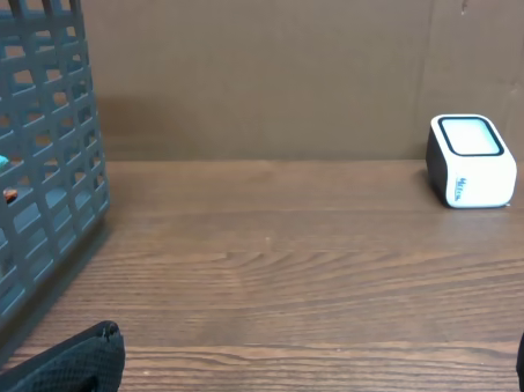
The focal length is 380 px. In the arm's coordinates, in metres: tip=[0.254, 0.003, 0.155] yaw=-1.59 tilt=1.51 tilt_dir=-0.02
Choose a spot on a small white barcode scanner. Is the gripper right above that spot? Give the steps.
Small white barcode scanner: pixel (470, 161)
Where the gripper would land: below the picture
Gap right in the picture ~ 0.195 m
Gap up in the picture ~ 0.366 m
Picture right, in the arm's axes = (cos(yaw), sin(yaw)) = (cos(-1.59), sin(-1.59)) = (-0.019, -1.000)
Picture up, in the arm's axes = (-sin(yaw), cos(yaw)) = (1.000, -0.019)
Move = gap right * picture right + gap up * picture up = 0.195 * (-0.019, -1.000) + 0.366 * (1.000, -0.019) = (0.362, -0.202) m
Goal = tip + move = (0.254, 0.003) + (0.362, -0.202) = (0.616, -0.199) m
Distance to move = sqrt(0.362**2 + (-0.202)**2) = 0.415 m
Lined up (within 0.02 m)? 0.415 >= 0.02, so no
